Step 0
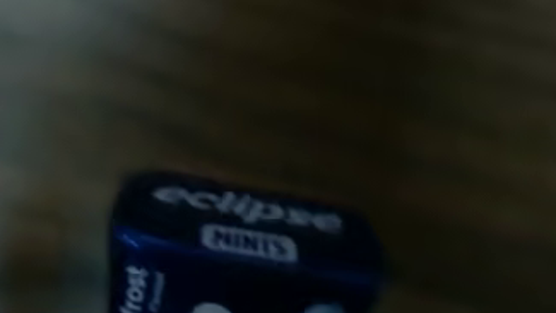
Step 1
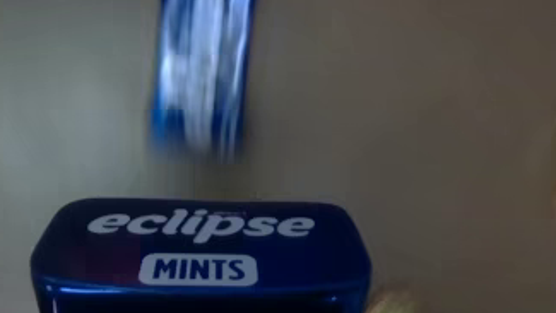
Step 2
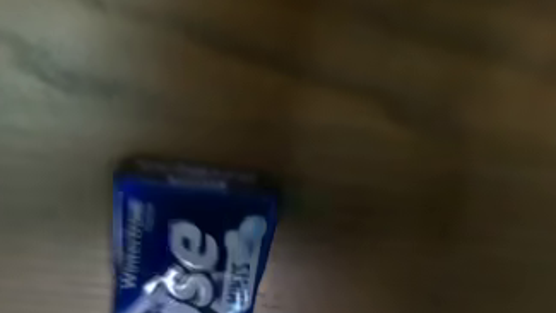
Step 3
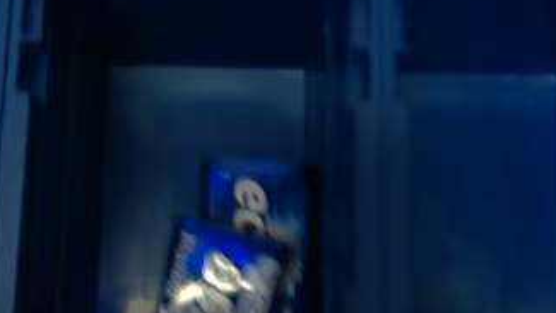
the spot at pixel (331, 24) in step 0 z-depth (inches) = 3.4
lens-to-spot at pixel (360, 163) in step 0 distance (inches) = 3.7
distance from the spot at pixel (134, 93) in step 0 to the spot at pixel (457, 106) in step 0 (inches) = 2.0
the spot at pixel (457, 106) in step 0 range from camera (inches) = 3.6
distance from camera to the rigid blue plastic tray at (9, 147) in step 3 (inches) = 5.5
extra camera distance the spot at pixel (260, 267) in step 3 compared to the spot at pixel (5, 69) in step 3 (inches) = 1.6
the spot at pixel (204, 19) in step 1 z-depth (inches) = 9.5
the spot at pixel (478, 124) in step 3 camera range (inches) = 9.4
